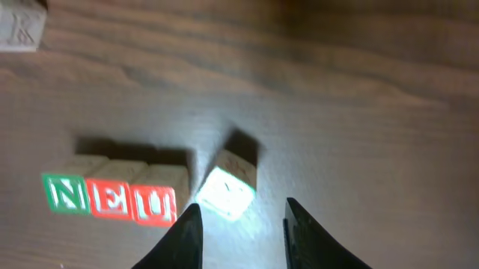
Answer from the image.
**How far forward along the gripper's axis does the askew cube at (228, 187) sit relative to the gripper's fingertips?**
4.4 centimeters

